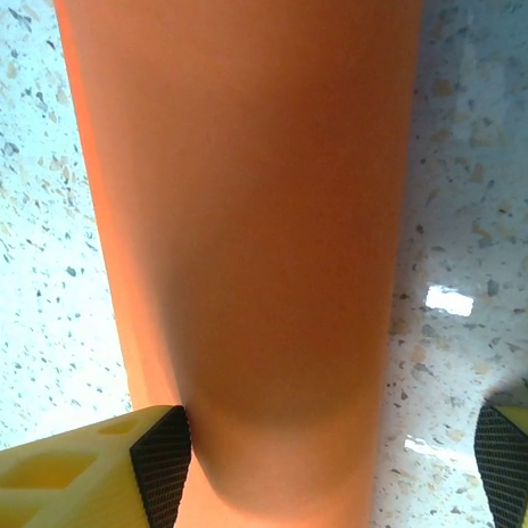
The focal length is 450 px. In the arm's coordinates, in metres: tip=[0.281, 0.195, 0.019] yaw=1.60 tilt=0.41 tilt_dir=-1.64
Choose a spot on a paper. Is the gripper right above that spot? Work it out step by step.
Paper: pixel (246, 212)
Spot straight below the gripper: (333, 427)
Gap right in the image ≈ -0.008 m
Gap up in the image ≈ 0.050 m
Image right, in the arm's axes = (cos(yaw), sin(yaw)) = (cos(1.60), sin(1.60)) = (-0.029, 1.000)
Image up, in the arm's axes = (-sin(yaw), cos(yaw)) = (-1.000, -0.029)
Move = gap right · image right + gap up · image up = -0.008 · (-0.029, 1.000) + 0.050 · (-1.000, -0.029) = (-0.050, -0.009) m
Target = tip + move = (0.281, 0.195) + (-0.050, -0.009) = (0.231, 0.186) m
Length of the move = √((-0.050)² + (-0.009)²) = 0.051 m
Lined up (within 0.02 m)? 0.051 ≥ 0.02, so no
